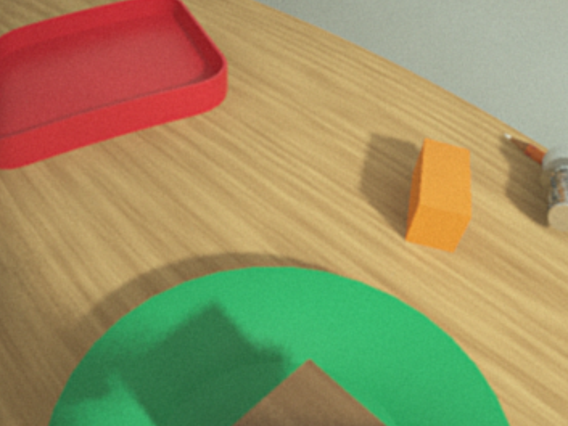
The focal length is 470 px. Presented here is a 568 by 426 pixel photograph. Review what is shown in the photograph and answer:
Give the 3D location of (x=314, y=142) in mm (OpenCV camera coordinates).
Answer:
(17, -40, 258)

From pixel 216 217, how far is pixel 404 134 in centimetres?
12.7

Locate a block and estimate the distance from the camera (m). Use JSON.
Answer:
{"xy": [440, 196], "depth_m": 0.198}

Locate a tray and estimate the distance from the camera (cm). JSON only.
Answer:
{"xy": [94, 76], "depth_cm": 29.3}

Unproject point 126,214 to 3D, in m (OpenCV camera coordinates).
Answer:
(-0.076, 0.000, 0.214)

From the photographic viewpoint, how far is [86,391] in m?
0.14

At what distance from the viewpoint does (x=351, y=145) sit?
0.26 meters

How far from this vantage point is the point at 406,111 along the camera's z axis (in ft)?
0.94

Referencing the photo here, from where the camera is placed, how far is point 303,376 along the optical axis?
0.12 m

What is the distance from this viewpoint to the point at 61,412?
134 mm

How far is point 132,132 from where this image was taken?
0.842 feet

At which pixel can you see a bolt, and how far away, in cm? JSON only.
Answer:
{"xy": [565, 185], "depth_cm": 21.4}

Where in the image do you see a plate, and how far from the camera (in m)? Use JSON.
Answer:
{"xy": [208, 383], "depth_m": 0.157}

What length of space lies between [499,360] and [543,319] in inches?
1.38

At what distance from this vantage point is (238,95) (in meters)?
0.29

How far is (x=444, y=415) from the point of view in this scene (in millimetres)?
144
